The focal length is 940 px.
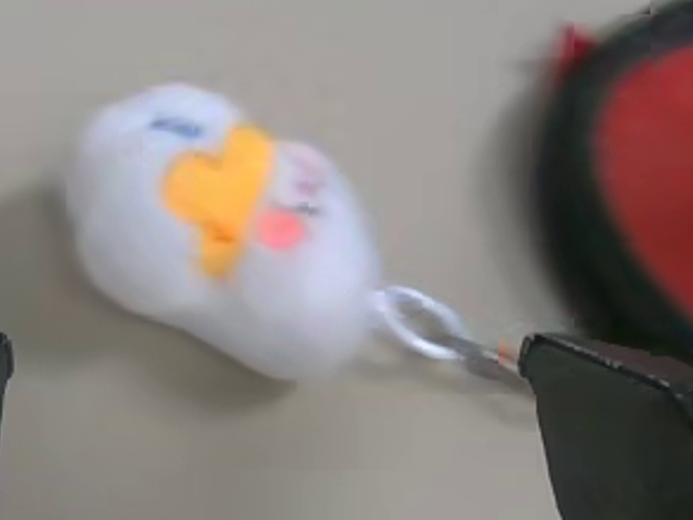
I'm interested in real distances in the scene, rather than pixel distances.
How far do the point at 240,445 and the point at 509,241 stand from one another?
0.086 metres

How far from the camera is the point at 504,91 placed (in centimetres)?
25.4

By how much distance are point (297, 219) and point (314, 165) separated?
0.016 metres

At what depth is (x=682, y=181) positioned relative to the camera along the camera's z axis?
0.776ft

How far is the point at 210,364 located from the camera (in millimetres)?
180

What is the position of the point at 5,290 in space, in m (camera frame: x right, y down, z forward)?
(-0.067, 0.006, 0.179)

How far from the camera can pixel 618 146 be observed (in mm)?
240

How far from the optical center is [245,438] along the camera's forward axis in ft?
0.557

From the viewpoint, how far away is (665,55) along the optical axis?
263 mm

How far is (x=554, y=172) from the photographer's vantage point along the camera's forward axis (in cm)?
23.7

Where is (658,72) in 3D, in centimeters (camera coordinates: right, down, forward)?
(7.9, -4.8, 25.8)

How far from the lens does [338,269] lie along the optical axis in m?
0.174

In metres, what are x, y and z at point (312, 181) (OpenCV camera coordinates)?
(-0.007, -0.015, 0.183)

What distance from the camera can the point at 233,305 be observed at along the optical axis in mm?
171
